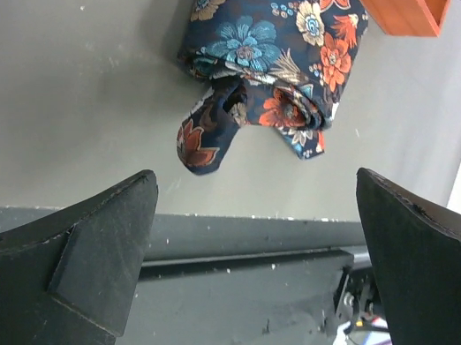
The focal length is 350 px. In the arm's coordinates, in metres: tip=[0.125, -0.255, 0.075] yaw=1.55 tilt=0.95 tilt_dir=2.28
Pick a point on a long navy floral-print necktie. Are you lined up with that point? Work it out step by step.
Long navy floral-print necktie: pixel (278, 23)
Going straight down, the gripper lands at: (169, 143)
Error right in the picture ≈ 0.028 m
Error up in the picture ≈ 0.065 m
Picture right, in the arm's axes = (cos(yaw), sin(yaw)) = (cos(1.55), sin(1.55)) = (0.021, 1.000)
Picture up, in the arm's axes = (-sin(yaw), cos(yaw)) = (-1.000, 0.021)
Move = error right × picture right + error up × picture up = 0.028 × (0.021, 1.000) + 0.065 × (-1.000, 0.021) = (-0.064, 0.029) m
Goal = tip + move = (0.125, -0.255) + (-0.064, 0.029) = (0.061, -0.226) m
Length of the move = √((-0.064)² + 0.029²) = 0.070 m
Lined up (within 0.02 m)? 0.070 ≥ 0.02, so no
